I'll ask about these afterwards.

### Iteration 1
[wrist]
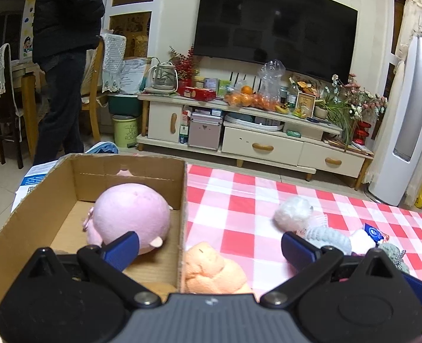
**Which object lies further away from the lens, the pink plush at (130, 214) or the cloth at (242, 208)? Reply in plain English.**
Depth comparison of the pink plush at (130, 214) and the cloth at (242, 208): the farther is the cloth.


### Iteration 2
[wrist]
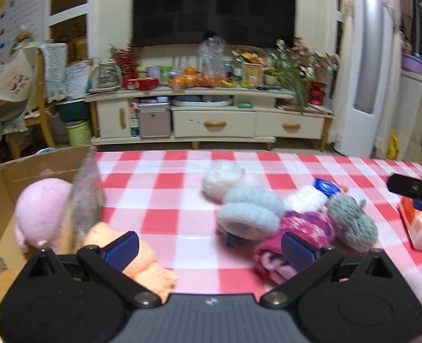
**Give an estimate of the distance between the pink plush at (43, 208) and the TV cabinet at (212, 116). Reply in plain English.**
The TV cabinet at (212, 116) lies at a distance from the pink plush at (43, 208) of about 1163mm.


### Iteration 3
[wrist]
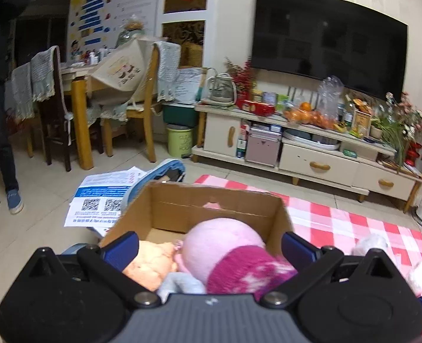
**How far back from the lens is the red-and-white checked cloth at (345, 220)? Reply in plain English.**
The distance between the camera and the red-and-white checked cloth at (345, 220) comes out to 406mm.

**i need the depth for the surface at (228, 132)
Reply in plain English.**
The picture puts the surface at (228, 132) at a depth of 1360mm.

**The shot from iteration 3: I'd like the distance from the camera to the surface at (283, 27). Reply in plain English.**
The distance from the camera to the surface at (283, 27) is 1147mm.

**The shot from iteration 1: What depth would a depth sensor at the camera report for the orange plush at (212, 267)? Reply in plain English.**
The orange plush at (212, 267) has a depth from the camera of 209mm.

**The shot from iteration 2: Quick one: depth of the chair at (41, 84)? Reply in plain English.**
From the lens, the chair at (41, 84) is about 962mm away.

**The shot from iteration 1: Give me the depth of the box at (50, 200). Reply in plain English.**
The distance from the camera to the box at (50, 200) is 249mm.

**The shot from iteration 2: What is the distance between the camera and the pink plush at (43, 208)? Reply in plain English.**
The camera sees the pink plush at (43, 208) at a depth of 199mm.

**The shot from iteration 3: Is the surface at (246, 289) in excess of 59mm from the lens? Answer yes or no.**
Yes.

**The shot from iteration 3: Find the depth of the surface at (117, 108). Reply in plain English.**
The surface at (117, 108) sits 1334mm from the camera.

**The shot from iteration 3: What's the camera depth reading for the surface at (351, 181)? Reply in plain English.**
The estimated depth of the surface at (351, 181) from the camera is 1169mm.

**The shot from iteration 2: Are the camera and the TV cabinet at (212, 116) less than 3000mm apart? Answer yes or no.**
Yes.

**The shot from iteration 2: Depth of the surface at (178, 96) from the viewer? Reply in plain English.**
The distance from the camera to the surface at (178, 96) is 1294mm.

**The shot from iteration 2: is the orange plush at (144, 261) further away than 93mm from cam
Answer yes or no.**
Yes.

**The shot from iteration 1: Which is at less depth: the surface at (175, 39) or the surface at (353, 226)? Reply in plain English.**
Checking the surface at (175, 39) against the surface at (353, 226), the one with less depth is the surface at (353, 226).

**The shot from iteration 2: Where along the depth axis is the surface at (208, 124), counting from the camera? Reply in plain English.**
As far as I can tell, the surface at (208, 124) is 1297mm from the camera.

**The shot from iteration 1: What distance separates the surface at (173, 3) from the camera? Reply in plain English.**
The range from the camera to the surface at (173, 3) is 1221mm.

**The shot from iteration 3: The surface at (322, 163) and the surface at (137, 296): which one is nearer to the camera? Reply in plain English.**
Comparing the surface at (322, 163) and the surface at (137, 296), the smaller distance from the camera belongs to the surface at (137, 296).

